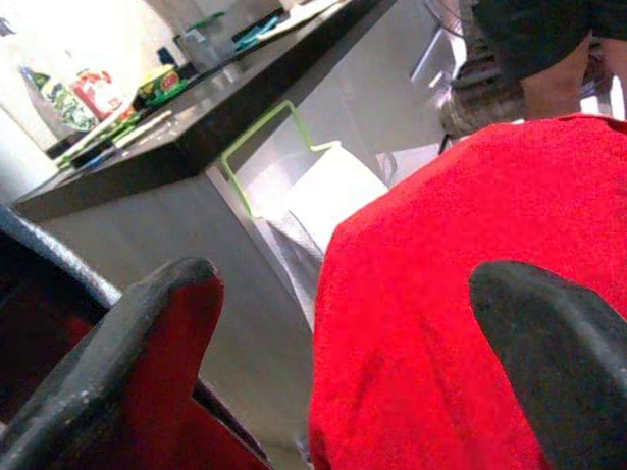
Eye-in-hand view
### Is the red cloth at (422, 283) further back in the scene than pixel (106, 61)?
no

### Work out how far pixel (584, 340) is from the camera's viewpoint. I need it in cm. Digits only.
6.2

### What's farther from the viewpoint: pixel (489, 79) or pixel (534, 217)?
pixel (489, 79)

### Estimate how far from the lens pixel (399, 60) is. I need it in cm. Digits only.
93.8

